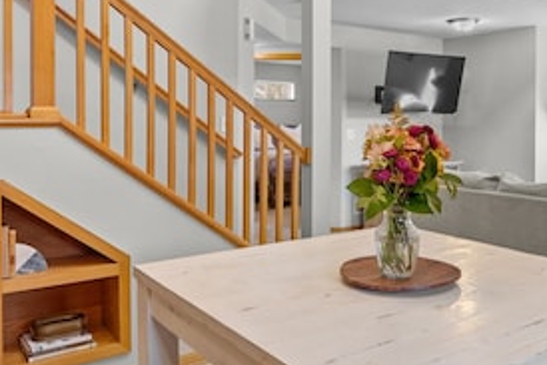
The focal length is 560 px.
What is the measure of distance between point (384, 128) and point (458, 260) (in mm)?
497

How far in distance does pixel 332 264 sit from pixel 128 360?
1.58m

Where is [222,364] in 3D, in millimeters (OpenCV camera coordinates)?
(-95, 368, 1214)

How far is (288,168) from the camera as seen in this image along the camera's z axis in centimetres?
611

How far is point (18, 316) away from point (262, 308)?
6.57 ft

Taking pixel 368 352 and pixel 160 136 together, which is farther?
pixel 160 136

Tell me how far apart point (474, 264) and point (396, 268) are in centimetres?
33

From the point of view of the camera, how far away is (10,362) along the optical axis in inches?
102

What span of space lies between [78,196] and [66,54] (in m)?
1.28

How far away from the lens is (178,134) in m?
3.82

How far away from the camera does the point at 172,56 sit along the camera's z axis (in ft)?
9.12

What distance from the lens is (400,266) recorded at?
1339mm

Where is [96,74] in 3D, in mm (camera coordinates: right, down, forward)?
(-1074, -687, 3552)

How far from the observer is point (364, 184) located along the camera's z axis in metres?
1.34

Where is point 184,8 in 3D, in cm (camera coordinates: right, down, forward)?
(-62, -126, 398)

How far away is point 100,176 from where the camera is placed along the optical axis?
2627mm

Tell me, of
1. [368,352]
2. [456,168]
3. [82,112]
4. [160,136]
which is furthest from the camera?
[456,168]

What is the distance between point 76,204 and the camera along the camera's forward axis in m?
2.59

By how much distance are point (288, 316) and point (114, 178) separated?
5.49 ft

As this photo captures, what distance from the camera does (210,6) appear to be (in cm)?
406

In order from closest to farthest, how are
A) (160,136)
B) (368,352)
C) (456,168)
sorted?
(368,352), (160,136), (456,168)

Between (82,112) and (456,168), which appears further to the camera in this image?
(456,168)
